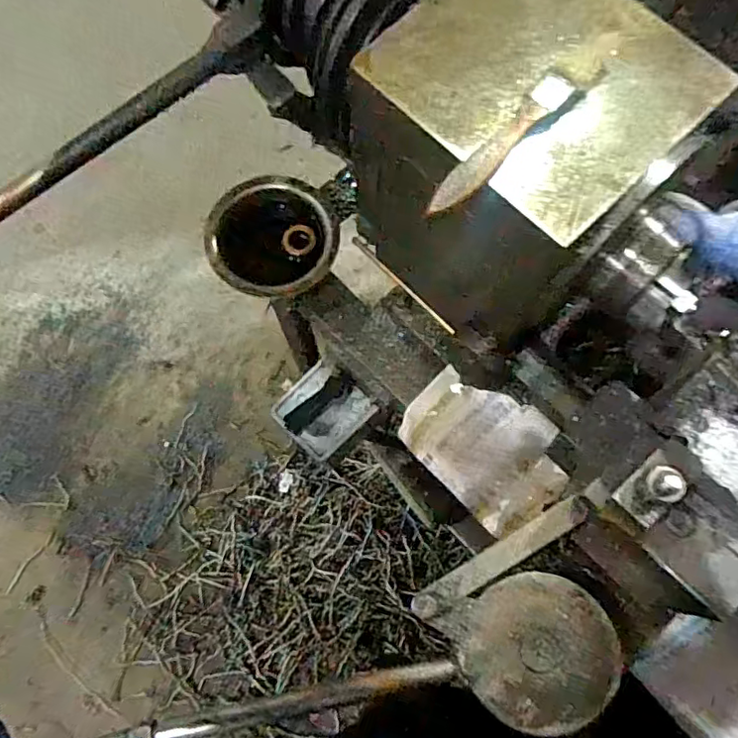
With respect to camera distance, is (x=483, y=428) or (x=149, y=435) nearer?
(x=483, y=428)

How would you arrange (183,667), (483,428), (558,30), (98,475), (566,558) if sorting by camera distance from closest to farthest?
(558,30) → (566,558) → (483,428) → (183,667) → (98,475)

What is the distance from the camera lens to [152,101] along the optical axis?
1.488 ft

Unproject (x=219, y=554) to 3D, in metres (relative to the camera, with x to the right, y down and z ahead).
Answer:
(-0.326, 0.406, 1.230)

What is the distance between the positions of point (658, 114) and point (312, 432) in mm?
433

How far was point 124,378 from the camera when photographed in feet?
4.58

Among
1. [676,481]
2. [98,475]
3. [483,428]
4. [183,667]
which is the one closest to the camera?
[676,481]

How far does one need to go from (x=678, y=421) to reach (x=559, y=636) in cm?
16.4

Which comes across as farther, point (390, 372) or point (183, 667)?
point (183, 667)

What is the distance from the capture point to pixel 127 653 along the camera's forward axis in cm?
117.3

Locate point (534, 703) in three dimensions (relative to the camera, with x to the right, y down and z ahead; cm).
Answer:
(10.7, 21.8, 36.2)

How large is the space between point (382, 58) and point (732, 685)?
566 millimetres

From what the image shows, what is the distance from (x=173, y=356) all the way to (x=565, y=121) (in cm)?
122.1

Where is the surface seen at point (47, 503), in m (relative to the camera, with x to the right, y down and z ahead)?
(-0.735, 0.311, 1.297)

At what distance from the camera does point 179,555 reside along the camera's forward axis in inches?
48.94

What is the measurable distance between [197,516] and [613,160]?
1.15 metres

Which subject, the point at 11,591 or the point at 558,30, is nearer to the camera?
the point at 558,30

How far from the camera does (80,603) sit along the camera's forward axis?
122.1cm

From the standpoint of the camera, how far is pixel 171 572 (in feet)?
4.04

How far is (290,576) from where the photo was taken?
1160 millimetres

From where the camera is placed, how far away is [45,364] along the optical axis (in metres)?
1.46

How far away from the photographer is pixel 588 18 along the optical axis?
0.37 meters

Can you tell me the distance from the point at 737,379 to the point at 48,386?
1.43 metres
